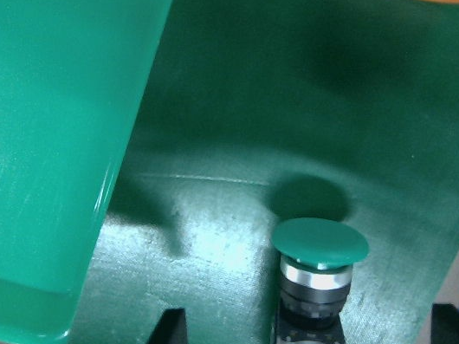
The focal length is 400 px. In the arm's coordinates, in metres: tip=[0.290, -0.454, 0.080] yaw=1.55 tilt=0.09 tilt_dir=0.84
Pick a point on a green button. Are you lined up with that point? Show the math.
Green button: pixel (320, 243)
Spot straight below the gripper: (305, 315)
Error right in the image ≈ 0.005 m
Error up in the image ≈ 0.028 m
Image right, in the arm's axes = (cos(yaw), sin(yaw)) = (cos(1.55), sin(1.55)) = (0.021, 1.000)
Image up, in the arm's axes = (-sin(yaw), cos(yaw)) = (-1.000, 0.021)
Move = error right × image right + error up × image up = 0.005 × (0.021, 1.000) + 0.028 × (-1.000, 0.021) = (-0.028, 0.006) m
New position = tip + move = (0.290, -0.454) + (-0.028, 0.006) = (0.262, -0.448) m
Distance to move = √((-0.028)² + 0.006²) = 0.029 m
Lined up (within 0.02 m)? 0.029 ≥ 0.02, so no
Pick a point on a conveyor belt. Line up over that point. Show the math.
Conveyor belt: pixel (256, 92)
Spot straight below the gripper: (305, 315)
Error right in the image ≈ -0.017 m
Error up in the image ≈ 0.088 m
Image right, in the arm's axes = (cos(yaw), sin(yaw)) = (cos(1.55), sin(1.55)) = (0.021, 1.000)
Image up, in the arm's axes = (-sin(yaw), cos(yaw)) = (-1.000, 0.021)
Move = error right × image right + error up × image up = -0.017 × (0.021, 1.000) + 0.088 × (-1.000, 0.021) = (-0.088, -0.015) m
New position = tip + move = (0.290, -0.454) + (-0.088, -0.015) = (0.202, -0.469) m
Distance to move = √((-0.088)² + (-0.015)²) = 0.089 m
Lined up before moving (within 0.02 m)? 0.089 ≥ 0.02, so no
